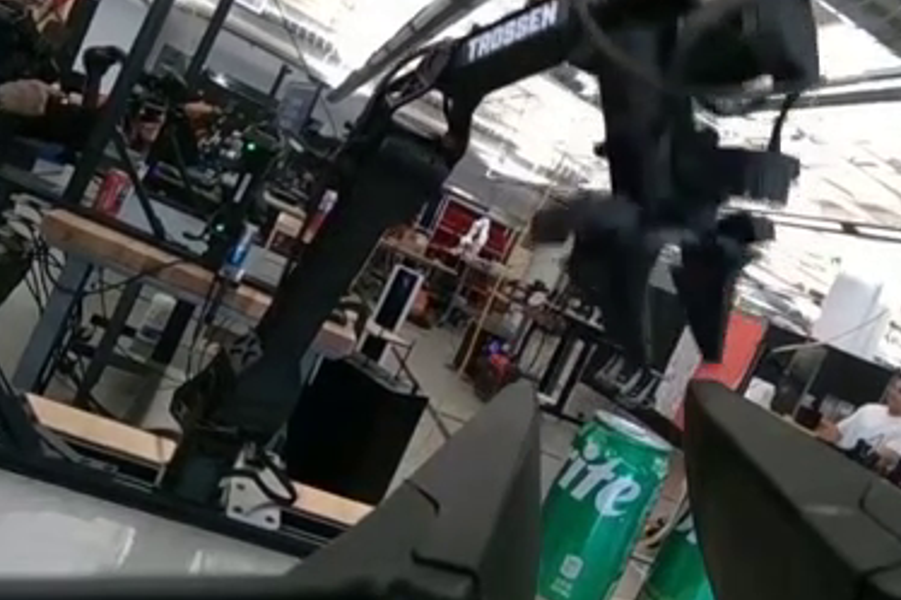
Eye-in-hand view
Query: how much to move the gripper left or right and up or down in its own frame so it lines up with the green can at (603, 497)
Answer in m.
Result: Go 0.035 m to the right and 0.229 m down.
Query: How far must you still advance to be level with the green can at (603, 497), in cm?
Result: About 30.8 cm along the axis.
